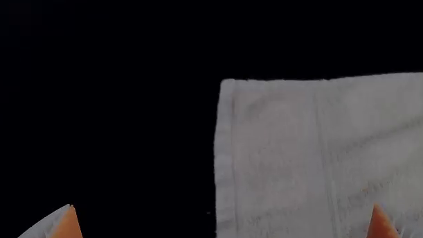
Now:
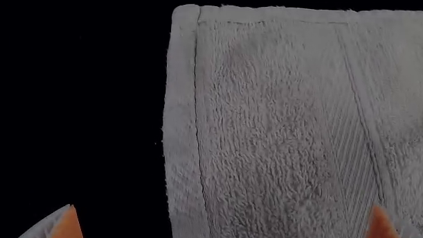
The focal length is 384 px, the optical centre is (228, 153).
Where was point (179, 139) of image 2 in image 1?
[224, 148]
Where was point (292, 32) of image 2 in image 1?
[285, 94]
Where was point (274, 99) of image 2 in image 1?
[273, 130]
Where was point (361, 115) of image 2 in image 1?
[320, 137]
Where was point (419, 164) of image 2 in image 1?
[353, 163]
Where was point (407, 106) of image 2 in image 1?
[349, 132]
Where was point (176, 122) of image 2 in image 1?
[222, 140]
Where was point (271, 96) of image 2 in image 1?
[271, 128]
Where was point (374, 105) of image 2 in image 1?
[329, 132]
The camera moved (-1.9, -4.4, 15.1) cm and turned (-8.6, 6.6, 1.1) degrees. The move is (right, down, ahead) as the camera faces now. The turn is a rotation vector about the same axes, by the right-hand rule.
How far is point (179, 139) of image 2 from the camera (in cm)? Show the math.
In image 1: (224, 148)
Lens distortion: small
With the camera's turn undone = (224, 148) rotated by (8.6, -6.6, -1.1) degrees = (178, 90)
Shift in y = 90 - 139 = -49 px
Pixels from centre = 90 - 153 = -63 px
Depth = (focal length × move down - pixels from centre × move ahead) / shift = (384 × (-4.4) - (-63) × 15.1) / (-49) = (-1689.6 - (-951.3)) / (-49) = -738.3 / (-49) = 15.1 cm
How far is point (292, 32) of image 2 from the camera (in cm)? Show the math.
In image 1: (285, 94)
Lens distortion: too large to triangulate
Depth by eye ≈ 17.4 cm
